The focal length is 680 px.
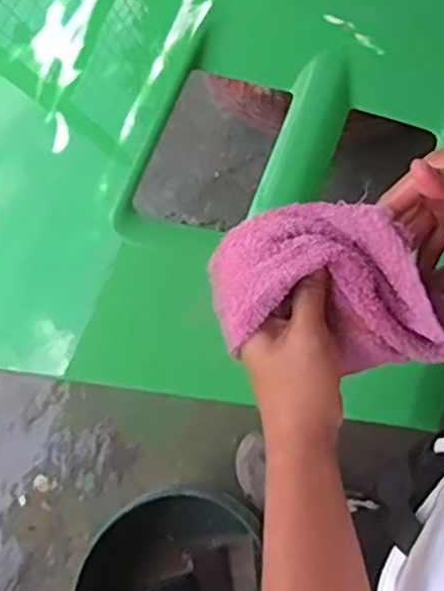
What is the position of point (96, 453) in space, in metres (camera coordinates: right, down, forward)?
(-0.234, 0.290, 1.442)

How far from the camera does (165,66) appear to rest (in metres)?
0.757

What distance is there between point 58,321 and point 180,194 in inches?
17.20

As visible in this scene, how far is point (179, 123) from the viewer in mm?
1555

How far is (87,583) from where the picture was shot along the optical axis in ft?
3.750

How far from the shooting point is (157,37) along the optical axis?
2.505ft

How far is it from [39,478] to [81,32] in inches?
36.45

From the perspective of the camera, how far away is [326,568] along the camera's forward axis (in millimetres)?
428

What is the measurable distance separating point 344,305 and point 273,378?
0.065m

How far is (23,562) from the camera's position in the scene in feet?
4.606

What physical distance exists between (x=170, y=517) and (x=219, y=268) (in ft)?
2.796

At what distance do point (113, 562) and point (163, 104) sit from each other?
2.454 ft

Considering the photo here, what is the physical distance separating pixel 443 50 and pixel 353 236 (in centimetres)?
48.2

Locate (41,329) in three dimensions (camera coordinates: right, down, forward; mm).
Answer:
(-273, 43, 1127)

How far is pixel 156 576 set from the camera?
1191 mm

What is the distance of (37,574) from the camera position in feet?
4.587

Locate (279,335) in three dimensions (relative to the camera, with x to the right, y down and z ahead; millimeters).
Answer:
(38, 23, 451)

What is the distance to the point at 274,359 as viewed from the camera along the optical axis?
44.3 cm
